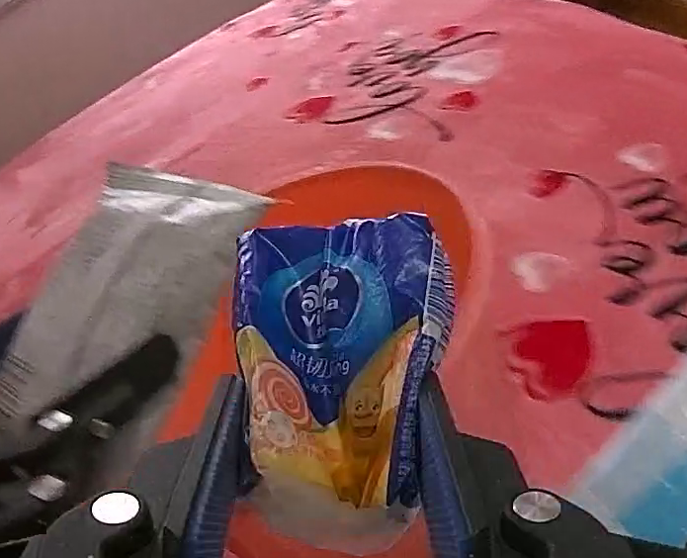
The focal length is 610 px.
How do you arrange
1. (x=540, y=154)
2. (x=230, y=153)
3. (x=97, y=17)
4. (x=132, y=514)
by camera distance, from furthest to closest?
1. (x=97, y=17)
2. (x=230, y=153)
3. (x=540, y=154)
4. (x=132, y=514)

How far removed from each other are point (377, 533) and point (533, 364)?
0.397 m

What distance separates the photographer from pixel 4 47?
2.190 meters

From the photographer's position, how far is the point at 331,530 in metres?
0.116

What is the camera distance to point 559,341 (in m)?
0.486

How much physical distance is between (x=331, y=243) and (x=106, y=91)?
2.672 metres

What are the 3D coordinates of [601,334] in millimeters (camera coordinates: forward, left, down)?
(474, -214, 48)

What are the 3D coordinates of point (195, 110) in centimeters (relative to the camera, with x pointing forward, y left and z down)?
(119.1, 30.4, -34.3)

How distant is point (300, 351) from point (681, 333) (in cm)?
42.0

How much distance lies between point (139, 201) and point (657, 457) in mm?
270

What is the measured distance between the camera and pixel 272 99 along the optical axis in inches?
41.32

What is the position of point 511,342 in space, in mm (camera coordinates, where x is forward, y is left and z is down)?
(507, -144, 55)

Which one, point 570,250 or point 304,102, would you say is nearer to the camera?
point 570,250

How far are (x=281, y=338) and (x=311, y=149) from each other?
75.7 centimetres

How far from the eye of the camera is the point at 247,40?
55.97 inches

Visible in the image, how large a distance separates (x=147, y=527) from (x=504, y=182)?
62.6 centimetres

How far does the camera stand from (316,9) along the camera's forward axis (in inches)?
54.05

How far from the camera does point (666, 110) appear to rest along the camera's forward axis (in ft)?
1.999

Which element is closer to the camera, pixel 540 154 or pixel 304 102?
pixel 540 154

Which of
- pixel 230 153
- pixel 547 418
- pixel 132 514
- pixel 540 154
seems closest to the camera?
pixel 132 514

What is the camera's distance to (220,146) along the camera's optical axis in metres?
0.992

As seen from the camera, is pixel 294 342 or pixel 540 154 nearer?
pixel 294 342

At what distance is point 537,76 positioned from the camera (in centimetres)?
75.7
